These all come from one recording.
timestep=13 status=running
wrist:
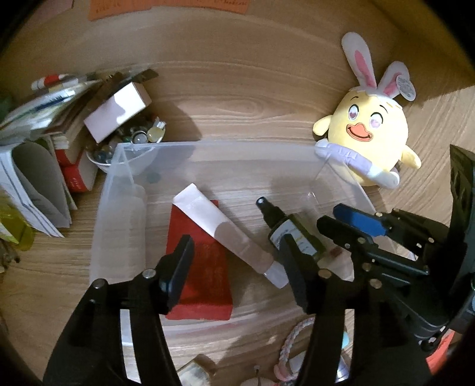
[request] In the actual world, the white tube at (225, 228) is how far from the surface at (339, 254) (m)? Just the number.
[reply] 0.155
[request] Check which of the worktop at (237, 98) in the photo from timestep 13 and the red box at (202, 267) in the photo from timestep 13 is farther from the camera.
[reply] worktop
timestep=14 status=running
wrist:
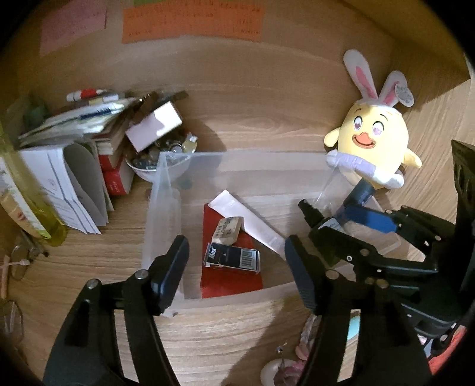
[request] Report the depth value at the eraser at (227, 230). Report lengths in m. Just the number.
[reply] 0.185
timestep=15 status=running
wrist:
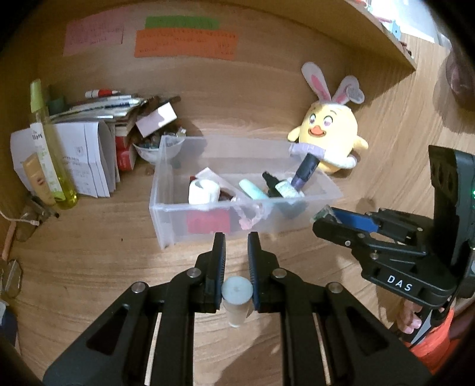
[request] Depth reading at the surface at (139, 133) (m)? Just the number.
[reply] 0.294
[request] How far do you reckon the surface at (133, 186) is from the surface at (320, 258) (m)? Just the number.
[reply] 0.332
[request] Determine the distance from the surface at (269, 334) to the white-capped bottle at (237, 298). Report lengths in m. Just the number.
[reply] 0.133
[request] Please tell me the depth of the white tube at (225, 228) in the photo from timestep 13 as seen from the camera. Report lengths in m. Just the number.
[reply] 0.178
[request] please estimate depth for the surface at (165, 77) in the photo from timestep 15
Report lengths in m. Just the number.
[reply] 0.298
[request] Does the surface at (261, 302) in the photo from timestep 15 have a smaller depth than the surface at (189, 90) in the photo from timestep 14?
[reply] Yes
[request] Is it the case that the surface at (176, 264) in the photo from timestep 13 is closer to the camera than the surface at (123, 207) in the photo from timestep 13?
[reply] Yes
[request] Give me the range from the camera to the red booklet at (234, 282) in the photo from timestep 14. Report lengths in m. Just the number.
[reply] 0.148
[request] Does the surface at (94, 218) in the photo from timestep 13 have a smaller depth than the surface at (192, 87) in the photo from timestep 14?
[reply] Yes
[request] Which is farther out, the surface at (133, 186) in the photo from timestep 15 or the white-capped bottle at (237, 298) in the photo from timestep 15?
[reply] surface at (133, 186) in the photo from timestep 15
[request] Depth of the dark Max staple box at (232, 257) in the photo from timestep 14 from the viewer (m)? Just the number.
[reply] 0.161
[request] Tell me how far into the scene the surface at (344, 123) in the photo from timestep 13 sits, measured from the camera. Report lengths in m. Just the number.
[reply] 0.255
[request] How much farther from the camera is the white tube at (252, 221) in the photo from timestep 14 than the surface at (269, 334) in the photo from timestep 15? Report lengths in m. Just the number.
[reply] 0.065
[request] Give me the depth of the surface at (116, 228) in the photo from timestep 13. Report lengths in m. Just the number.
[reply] 0.117
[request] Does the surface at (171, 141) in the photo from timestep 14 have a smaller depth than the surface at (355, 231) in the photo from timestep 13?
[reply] No
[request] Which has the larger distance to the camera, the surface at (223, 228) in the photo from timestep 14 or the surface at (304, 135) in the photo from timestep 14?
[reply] surface at (304, 135) in the photo from timestep 14
